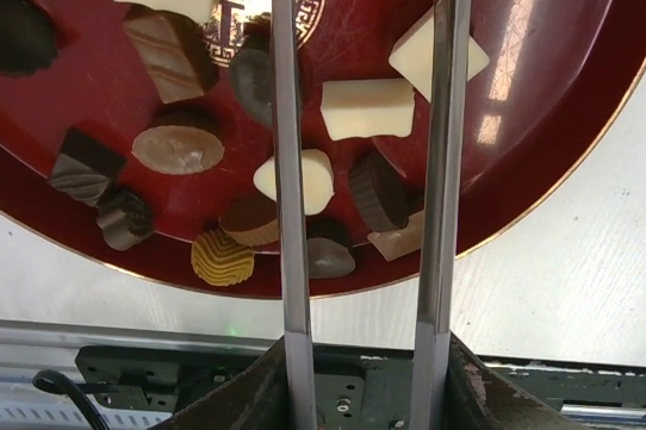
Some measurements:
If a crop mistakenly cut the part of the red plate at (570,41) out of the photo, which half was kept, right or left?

left

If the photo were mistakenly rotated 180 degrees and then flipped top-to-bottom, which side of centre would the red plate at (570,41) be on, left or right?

left

